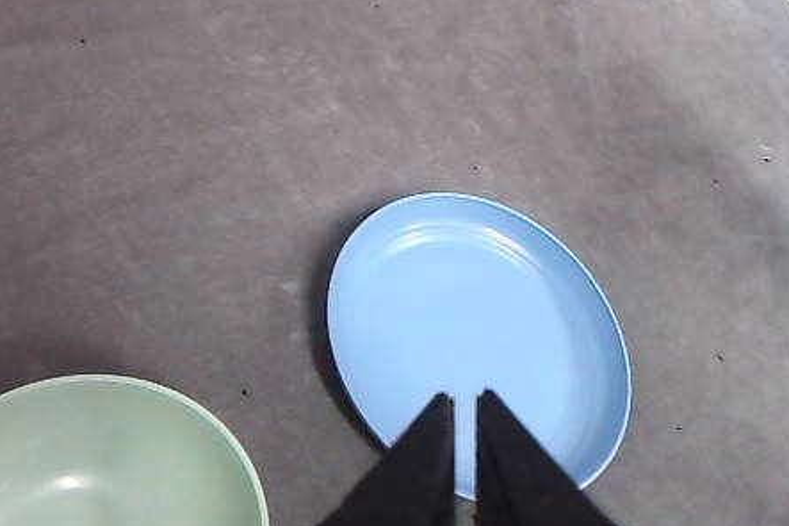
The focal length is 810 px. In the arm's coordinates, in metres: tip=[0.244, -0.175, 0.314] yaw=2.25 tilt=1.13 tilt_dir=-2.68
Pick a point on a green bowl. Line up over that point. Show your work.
Green bowl: at (88, 507)
Spot straight below the gripper: below the picture
Offset right in the picture ≈ -0.059 m
Offset up in the picture ≈ 0.086 m
Picture right, in the arm's axes = (cos(yaw), sin(yaw)) = (cos(2.25), sin(2.25)) = (-0.628, 0.778)
Picture up, in the arm's axes = (-sin(yaw), cos(yaw)) = (-0.778, -0.628)
Move = offset right × picture right + offset up × picture up = -0.059 × (-0.628, 0.778) + 0.086 × (-0.778, -0.628) = (-0.030, -0.100) m
Goal = tip + move = (0.244, -0.175) + (-0.030, -0.100) = (0.214, -0.275) m
Distance to move = √((-0.030)² + (-0.100)²) = 0.104 m
Already lined up (within 0.02 m)? 0.104 ≥ 0.02, so no
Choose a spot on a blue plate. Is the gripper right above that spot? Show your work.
Blue plate: at (456, 296)
Spot straight below the gripper: below the picture
Offset right in the picture ≈ 0.114 m
Offset up in the picture ≈ 0.243 m
Picture right, in the arm's axes = (cos(yaw), sin(yaw)) = (cos(2.25), sin(2.25)) = (-0.628, 0.778)
Picture up, in the arm's axes = (-sin(yaw), cos(yaw)) = (-0.778, -0.628)
Move = offset right × picture right + offset up × picture up = 0.114 × (-0.628, 0.778) + 0.243 × (-0.778, -0.628) = (-0.261, -0.064) m
Goal = tip + move = (0.244, -0.175) + (-0.261, -0.064) = (-0.017, -0.239) m
Distance to move = √((-0.261)² + (-0.064)²) = 0.269 m
Lined up (within 0.02 m)? 0.269 ≥ 0.02, so no
